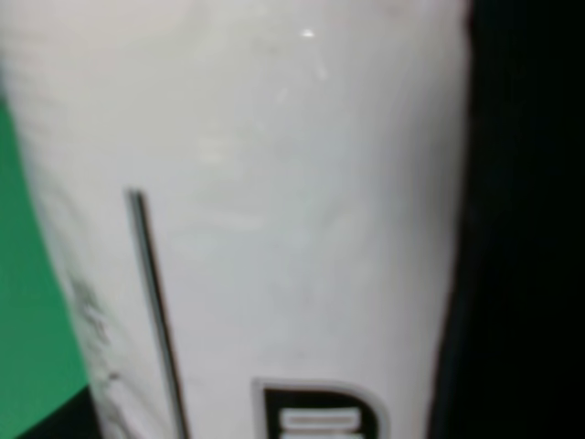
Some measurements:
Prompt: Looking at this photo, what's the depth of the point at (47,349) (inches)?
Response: roughly 14.9 inches

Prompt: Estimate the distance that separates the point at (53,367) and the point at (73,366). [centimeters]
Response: roughly 1.4 centimeters

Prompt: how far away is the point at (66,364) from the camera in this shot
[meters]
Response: roughly 0.370 meters

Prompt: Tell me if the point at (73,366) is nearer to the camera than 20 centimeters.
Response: no

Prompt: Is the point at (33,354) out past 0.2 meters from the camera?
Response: yes

